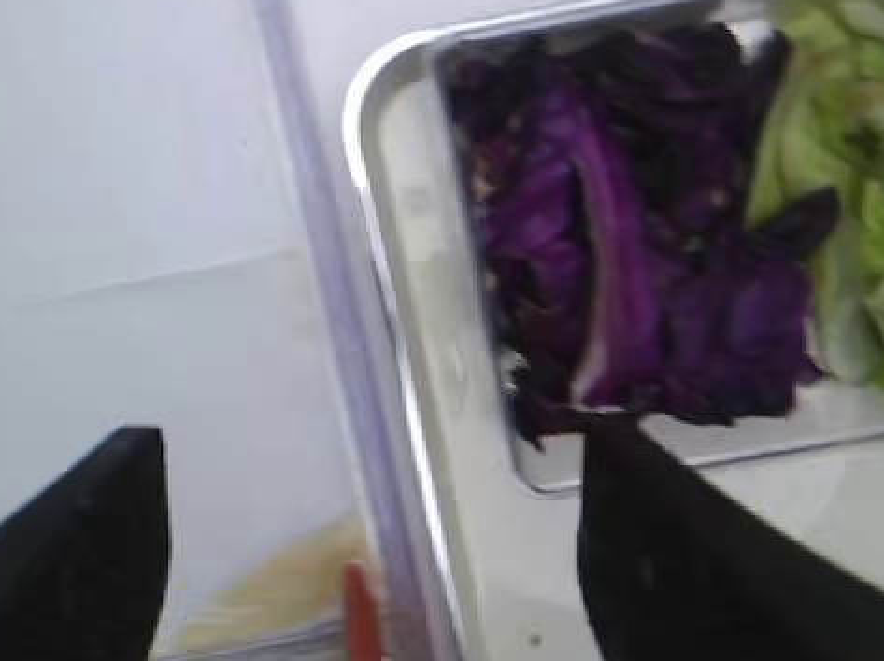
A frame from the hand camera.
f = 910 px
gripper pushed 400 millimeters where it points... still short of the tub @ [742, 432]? no
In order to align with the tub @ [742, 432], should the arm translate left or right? That's right.
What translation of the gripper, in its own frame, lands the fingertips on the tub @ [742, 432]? Shift 126 millimeters right, 90 millimeters down and 163 millimeters forward.
